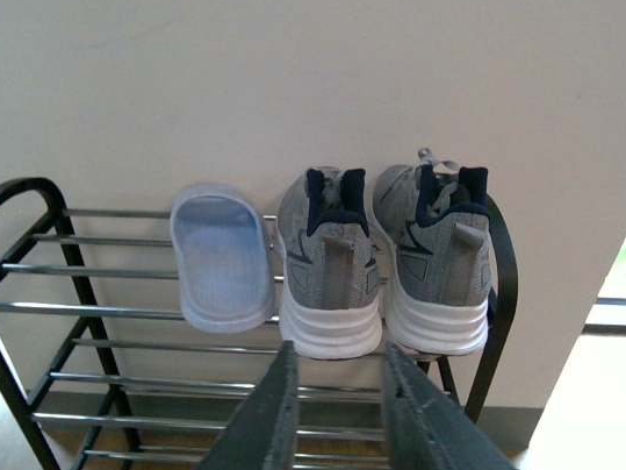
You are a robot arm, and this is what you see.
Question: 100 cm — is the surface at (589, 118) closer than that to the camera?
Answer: yes

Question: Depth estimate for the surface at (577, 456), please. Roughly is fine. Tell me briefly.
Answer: The camera is 87 cm from the surface at (577, 456).

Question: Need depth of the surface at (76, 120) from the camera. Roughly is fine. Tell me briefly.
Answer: I'd say 50 cm.

